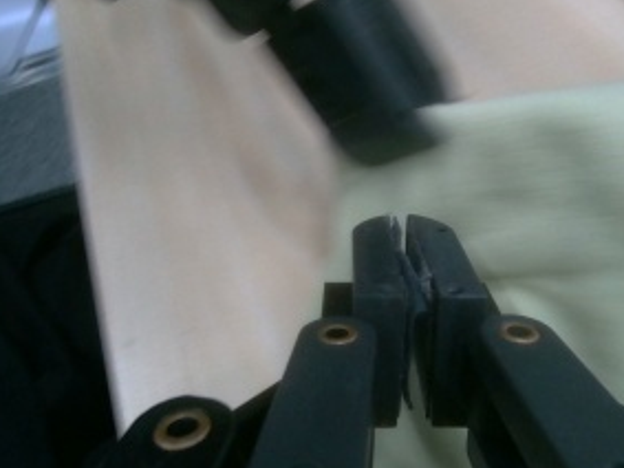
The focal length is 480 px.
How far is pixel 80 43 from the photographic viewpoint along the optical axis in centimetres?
20.2

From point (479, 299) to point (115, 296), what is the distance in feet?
0.353

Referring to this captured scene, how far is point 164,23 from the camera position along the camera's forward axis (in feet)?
0.672

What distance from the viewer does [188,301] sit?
0.453 ft

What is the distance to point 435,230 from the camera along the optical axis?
0.292 ft

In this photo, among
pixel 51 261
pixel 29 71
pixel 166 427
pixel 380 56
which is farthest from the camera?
pixel 29 71

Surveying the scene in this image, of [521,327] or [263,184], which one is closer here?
[521,327]

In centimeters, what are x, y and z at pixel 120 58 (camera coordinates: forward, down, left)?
(19.5, -7.0, 7.6)

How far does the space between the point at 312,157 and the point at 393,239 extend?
0.079m

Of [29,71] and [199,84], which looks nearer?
[199,84]

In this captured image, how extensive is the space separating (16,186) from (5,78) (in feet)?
1.121

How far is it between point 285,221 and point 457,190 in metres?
0.061

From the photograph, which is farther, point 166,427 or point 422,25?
point 422,25

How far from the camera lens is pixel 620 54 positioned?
173mm

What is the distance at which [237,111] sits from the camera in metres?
0.174

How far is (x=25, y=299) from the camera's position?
255 millimetres

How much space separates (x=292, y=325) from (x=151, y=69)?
0.121 metres

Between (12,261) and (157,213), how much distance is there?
0.170 m

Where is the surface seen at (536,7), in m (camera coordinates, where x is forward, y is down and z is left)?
(0.191, -0.095, -0.095)

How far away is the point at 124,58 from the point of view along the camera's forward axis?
19.5 cm

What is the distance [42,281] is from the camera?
0.266 metres

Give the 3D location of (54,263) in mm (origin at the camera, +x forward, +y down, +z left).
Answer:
(271, 16, 138)

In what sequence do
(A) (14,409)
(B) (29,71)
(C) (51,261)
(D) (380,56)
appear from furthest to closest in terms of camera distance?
(B) (29,71) > (C) (51,261) > (A) (14,409) > (D) (380,56)
